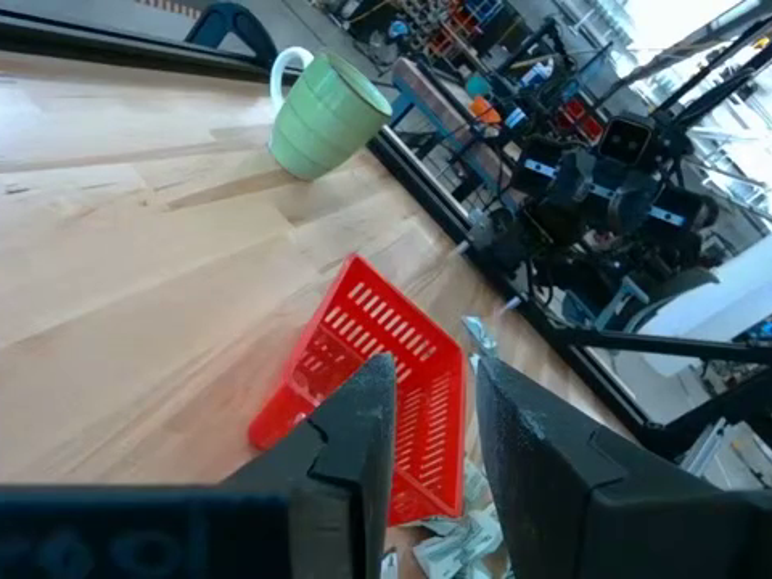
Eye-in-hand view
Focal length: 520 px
In the camera's view, shifting the gripper which way, left or right, would narrow the sideways gap to the green cup? left
If the green cup were moved farther out on its current side of the gripper, which way would it go in the image, right or left? left
